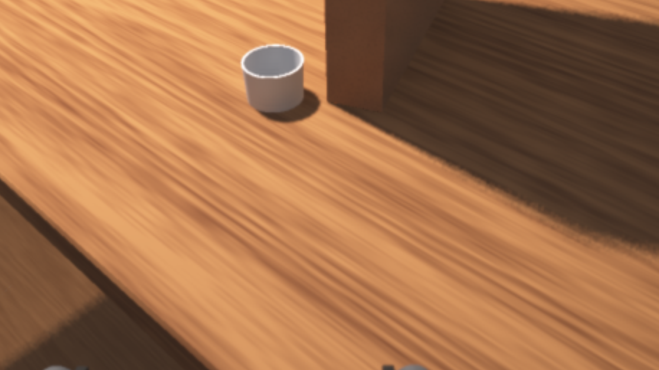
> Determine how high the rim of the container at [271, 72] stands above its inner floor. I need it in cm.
2.5
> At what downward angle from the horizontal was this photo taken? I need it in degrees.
42
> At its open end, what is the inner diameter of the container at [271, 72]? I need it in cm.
3.9
